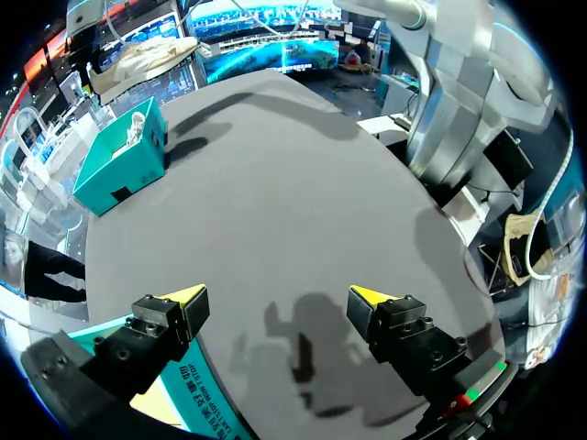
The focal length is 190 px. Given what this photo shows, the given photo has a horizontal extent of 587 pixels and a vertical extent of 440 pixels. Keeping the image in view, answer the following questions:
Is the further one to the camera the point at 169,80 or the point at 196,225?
the point at 169,80

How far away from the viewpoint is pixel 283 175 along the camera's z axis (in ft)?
1.449

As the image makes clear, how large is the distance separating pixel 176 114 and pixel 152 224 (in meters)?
0.562

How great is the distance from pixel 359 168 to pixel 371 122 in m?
0.678

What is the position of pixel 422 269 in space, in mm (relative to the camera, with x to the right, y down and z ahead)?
(276, 101, 318)

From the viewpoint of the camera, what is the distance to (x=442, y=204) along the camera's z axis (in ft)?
2.366

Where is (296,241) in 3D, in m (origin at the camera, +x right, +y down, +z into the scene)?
(0.017, 0.041, 0.362)

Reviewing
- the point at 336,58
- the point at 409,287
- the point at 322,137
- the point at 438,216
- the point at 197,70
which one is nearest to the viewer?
the point at 409,287

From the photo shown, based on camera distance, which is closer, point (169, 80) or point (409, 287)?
point (409, 287)

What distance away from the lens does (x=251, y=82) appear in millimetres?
747

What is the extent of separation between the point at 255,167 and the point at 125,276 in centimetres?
42.5

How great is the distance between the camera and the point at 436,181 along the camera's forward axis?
0.649 meters

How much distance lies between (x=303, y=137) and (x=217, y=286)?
16.94 inches

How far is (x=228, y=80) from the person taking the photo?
0.800m

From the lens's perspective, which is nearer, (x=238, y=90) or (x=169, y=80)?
(x=238, y=90)

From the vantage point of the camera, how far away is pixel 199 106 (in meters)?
0.659

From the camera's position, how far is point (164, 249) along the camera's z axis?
35.9 centimetres

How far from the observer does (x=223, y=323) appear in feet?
0.953

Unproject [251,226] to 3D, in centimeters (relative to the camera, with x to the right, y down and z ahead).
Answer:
(-7.1, 1.4, 38.1)

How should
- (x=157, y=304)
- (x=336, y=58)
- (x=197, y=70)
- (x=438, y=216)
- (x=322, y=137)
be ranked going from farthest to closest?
(x=336, y=58)
(x=197, y=70)
(x=322, y=137)
(x=438, y=216)
(x=157, y=304)

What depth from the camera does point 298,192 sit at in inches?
16.37

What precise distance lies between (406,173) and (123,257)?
76.4 centimetres

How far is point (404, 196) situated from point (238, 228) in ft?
1.262
